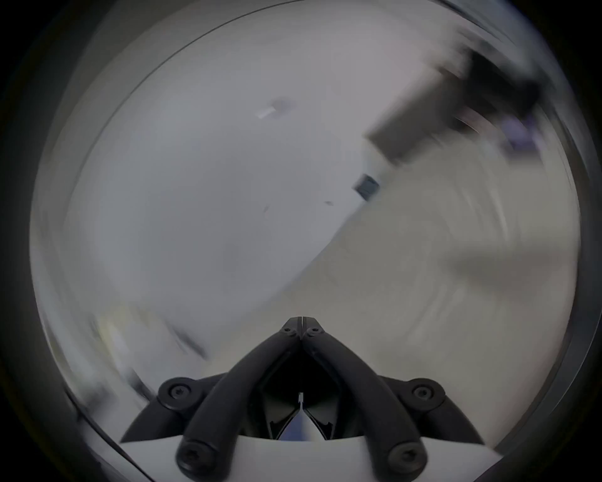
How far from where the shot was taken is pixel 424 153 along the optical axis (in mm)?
850

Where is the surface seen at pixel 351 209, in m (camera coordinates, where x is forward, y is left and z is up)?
(1.234, -0.360, 0.229)

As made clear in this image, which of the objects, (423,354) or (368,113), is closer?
(423,354)

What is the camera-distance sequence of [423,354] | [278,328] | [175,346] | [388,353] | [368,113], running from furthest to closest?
[368,113]
[175,346]
[278,328]
[388,353]
[423,354]

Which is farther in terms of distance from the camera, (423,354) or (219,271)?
(219,271)

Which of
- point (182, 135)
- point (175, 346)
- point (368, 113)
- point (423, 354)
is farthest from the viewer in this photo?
point (368, 113)

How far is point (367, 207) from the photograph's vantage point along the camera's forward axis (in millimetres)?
1226

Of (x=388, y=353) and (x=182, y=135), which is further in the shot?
(x=182, y=135)

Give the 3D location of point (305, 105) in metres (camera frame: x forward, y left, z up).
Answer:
(1.099, -0.030, 1.041)

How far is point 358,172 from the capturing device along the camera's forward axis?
1210mm

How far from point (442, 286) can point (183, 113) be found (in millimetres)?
1839

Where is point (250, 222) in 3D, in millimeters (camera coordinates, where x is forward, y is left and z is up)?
(1166, 346, 131)

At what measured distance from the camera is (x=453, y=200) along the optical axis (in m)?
0.48

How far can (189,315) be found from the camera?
1.20m

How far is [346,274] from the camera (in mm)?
683

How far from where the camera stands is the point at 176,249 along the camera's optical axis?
3.682ft

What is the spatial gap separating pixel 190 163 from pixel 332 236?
1167mm

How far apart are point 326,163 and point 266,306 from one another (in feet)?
3.34

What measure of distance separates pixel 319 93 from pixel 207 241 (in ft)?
4.69

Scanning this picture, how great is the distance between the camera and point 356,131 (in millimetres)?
1164

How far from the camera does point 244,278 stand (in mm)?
1211

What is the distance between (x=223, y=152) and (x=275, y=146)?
0.37m

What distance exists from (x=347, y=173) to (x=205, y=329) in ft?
5.49
